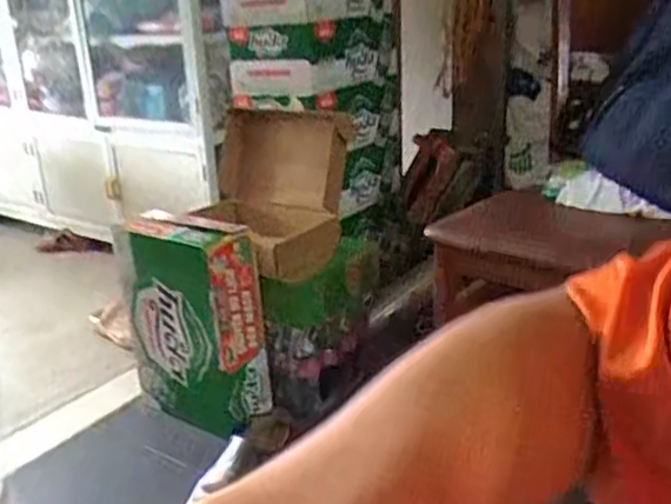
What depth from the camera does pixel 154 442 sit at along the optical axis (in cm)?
136.5

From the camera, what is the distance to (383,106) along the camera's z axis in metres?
1.66

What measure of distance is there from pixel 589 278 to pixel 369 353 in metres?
1.20

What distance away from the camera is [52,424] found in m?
1.71

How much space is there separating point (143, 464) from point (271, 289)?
408 mm

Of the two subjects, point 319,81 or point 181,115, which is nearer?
point 319,81

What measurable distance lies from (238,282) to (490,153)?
0.61m

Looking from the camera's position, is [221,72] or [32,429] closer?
[32,429]

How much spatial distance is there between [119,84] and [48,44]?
0.38 metres

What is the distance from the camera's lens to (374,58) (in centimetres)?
157.0

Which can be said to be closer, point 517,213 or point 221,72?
point 517,213

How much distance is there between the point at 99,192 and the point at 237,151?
1.22m

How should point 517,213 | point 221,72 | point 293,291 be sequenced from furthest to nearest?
point 221,72 → point 293,291 → point 517,213

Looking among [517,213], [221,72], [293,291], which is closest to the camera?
[517,213]

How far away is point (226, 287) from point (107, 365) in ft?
3.22

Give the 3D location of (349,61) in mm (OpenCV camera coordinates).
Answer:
(29, -401, 1510)

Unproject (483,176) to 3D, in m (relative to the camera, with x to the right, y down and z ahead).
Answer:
(0.317, -0.163, 1.538)

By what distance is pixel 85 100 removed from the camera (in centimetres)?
257.5

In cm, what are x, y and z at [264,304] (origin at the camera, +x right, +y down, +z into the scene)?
(-13.5, 10.0, 136.2)

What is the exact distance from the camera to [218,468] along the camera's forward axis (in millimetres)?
1207

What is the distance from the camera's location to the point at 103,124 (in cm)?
248.7

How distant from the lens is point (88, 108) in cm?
256.6

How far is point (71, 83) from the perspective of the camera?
258.0cm
